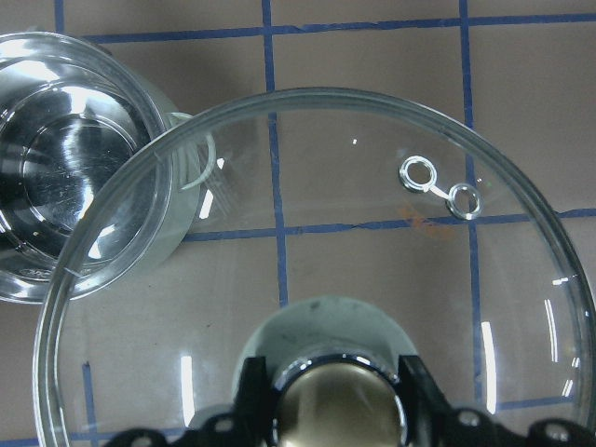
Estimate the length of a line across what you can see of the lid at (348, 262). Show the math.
Real span ≈ 22.5 cm
Edge pixels: (56, 270), (575, 256)
Apparent span = sqrt((575 - 56)^2 + (270 - 256)^2) = 519 px
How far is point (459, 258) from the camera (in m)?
0.53
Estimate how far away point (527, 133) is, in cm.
52.7
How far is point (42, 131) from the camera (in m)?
0.47
